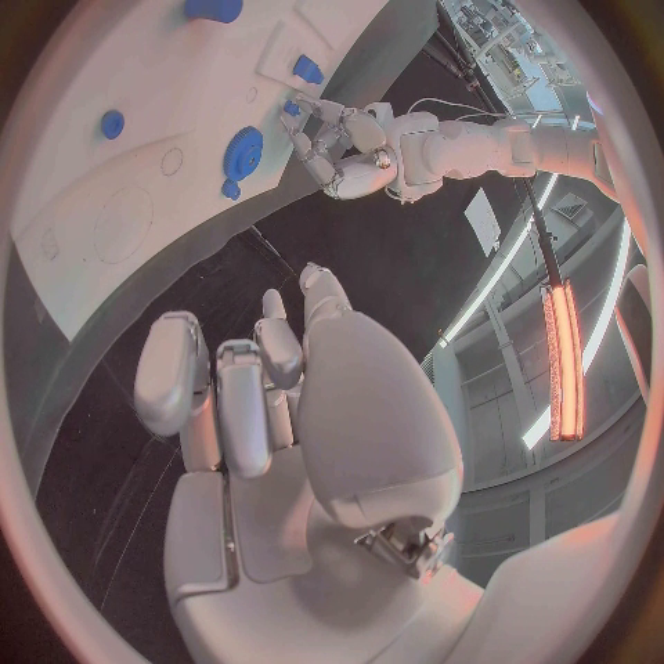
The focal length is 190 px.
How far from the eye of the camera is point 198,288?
658mm

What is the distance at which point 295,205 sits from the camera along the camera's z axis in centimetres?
94.5

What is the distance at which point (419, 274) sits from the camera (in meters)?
0.971

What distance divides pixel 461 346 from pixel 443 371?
915mm

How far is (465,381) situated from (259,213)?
10.518ft

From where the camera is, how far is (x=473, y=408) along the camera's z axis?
218.7 cm

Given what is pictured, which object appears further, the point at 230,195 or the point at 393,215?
the point at 393,215

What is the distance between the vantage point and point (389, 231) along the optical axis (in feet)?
3.058

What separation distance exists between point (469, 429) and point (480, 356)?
2.950ft

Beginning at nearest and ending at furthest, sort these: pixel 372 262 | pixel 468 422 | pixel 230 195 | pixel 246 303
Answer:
pixel 230 195
pixel 246 303
pixel 372 262
pixel 468 422

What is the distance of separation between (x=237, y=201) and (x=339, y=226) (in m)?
0.785

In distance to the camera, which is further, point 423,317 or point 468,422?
point 468,422

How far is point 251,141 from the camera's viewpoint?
16.9 centimetres

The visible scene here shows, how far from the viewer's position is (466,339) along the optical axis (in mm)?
2459

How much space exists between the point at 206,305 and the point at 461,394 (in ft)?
10.038

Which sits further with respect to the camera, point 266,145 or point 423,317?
point 423,317

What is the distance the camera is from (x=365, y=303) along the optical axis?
42.29 inches

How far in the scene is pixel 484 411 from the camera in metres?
2.002

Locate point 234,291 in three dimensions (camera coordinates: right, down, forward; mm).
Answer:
(-406, -145, 776)

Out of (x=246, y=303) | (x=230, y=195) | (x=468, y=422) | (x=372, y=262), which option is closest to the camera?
(x=230, y=195)

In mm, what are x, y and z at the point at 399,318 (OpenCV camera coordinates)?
(445, -60, 1072)

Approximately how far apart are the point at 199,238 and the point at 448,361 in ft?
9.251

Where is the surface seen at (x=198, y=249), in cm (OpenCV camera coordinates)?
(-19.7, -10.2, 24.2)
